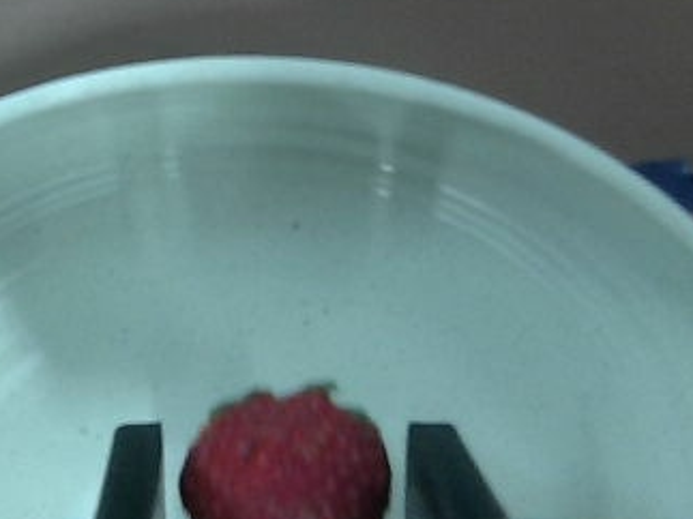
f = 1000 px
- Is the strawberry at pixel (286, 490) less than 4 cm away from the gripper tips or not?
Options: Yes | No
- Yes
